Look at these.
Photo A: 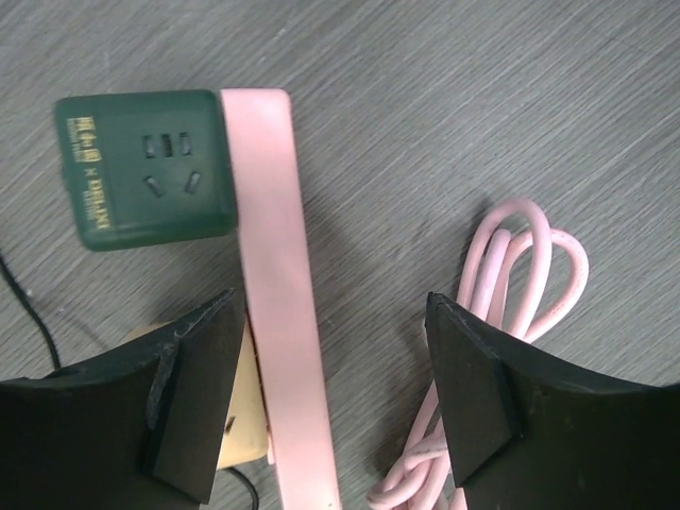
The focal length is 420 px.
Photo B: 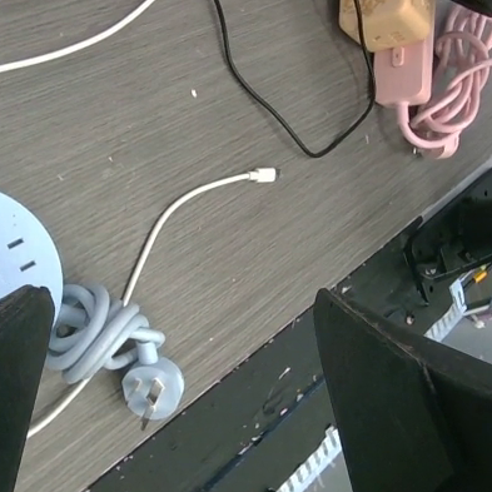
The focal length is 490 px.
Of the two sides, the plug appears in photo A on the left.
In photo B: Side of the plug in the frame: left.
